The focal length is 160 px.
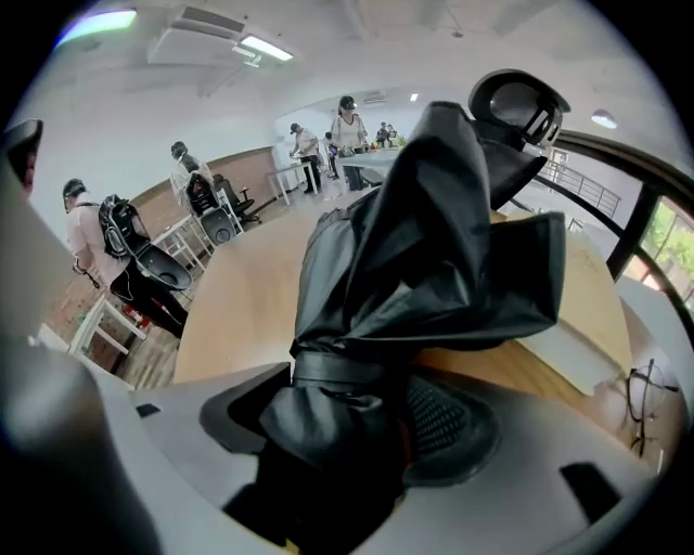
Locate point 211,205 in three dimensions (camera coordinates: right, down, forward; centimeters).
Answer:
(-145.0, -79.2, 137.2)

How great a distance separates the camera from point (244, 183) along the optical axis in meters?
2.96

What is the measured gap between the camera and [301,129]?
8.936ft

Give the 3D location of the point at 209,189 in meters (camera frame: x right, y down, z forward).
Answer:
(-1.458, -0.956, 1.302)

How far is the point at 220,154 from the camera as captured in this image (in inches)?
86.77

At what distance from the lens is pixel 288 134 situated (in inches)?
134.82

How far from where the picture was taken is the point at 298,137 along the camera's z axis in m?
2.83

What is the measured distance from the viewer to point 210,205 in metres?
1.36

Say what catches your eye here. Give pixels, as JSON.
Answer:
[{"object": "umbrella", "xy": [434, 239]}]

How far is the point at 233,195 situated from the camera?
2571 mm

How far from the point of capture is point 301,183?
4515 millimetres
